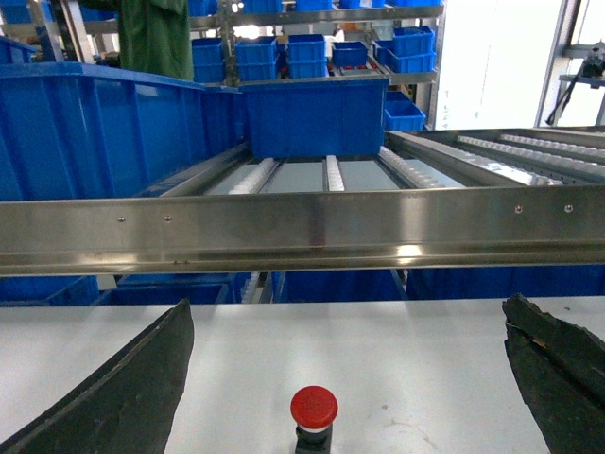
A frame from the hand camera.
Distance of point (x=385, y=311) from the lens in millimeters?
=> 510
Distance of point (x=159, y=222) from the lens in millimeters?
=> 441
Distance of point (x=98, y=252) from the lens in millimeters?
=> 457
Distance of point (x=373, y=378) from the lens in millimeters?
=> 414
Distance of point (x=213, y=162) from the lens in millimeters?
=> 726
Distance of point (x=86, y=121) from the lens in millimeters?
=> 443
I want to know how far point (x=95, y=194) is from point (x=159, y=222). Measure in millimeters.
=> 100
